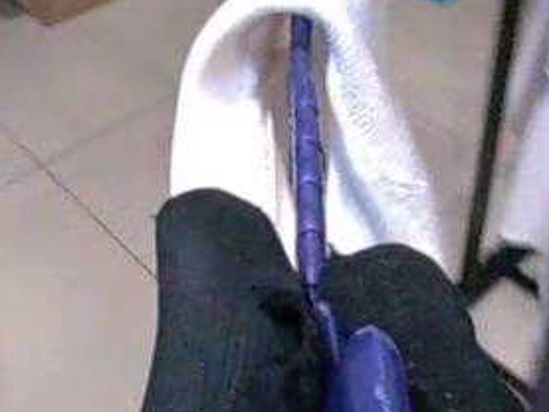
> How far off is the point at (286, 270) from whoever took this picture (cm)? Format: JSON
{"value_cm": 9}
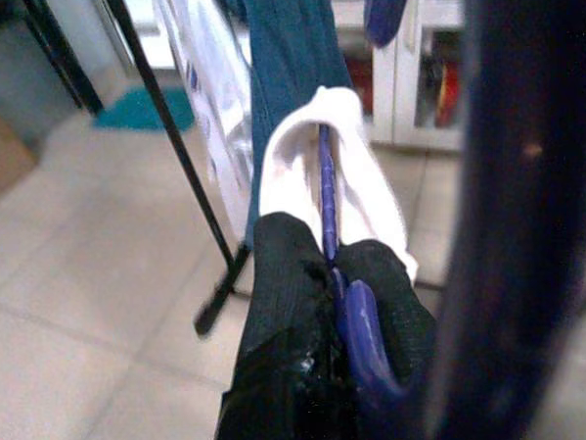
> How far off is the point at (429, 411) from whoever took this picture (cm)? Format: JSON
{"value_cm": 6}
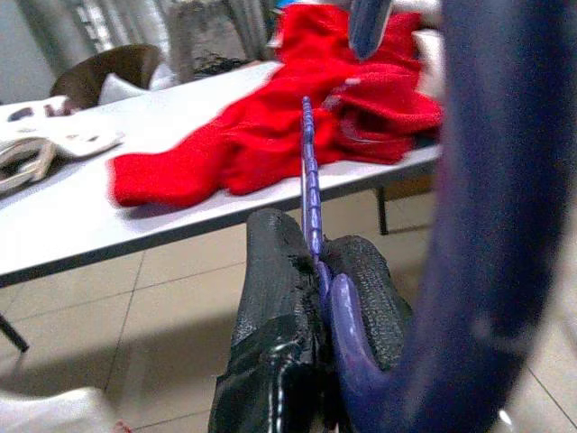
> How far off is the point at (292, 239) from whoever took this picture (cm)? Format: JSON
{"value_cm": 8}
